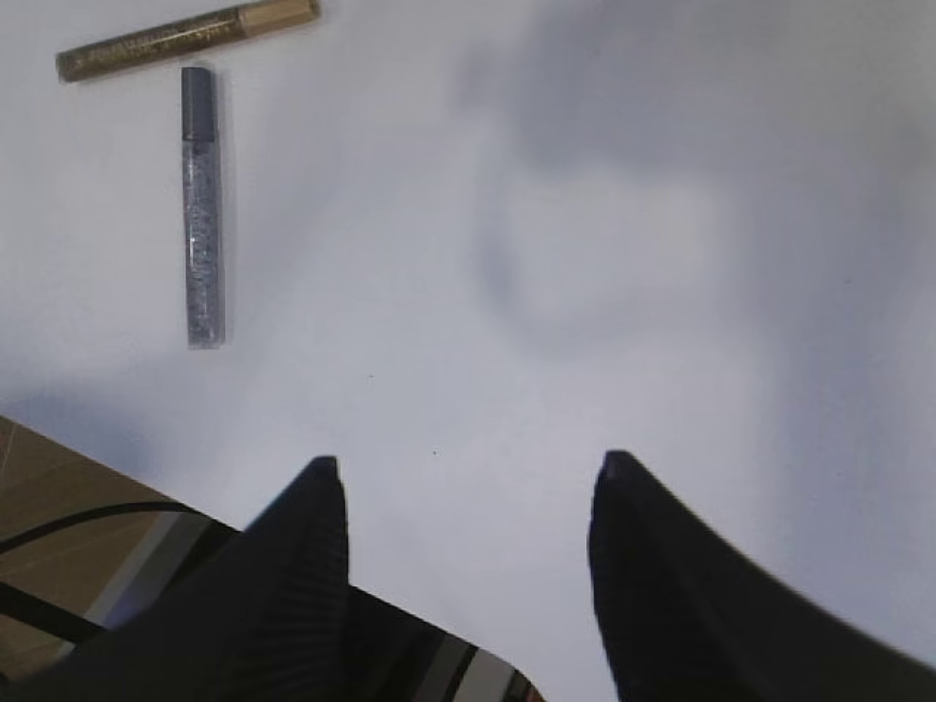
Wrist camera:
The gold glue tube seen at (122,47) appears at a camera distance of 33.3 cm.
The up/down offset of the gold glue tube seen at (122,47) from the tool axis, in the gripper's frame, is 5.1 cm up.
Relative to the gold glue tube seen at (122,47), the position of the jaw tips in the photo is lower.
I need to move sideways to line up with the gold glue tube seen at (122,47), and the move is 15.3 cm to the left.
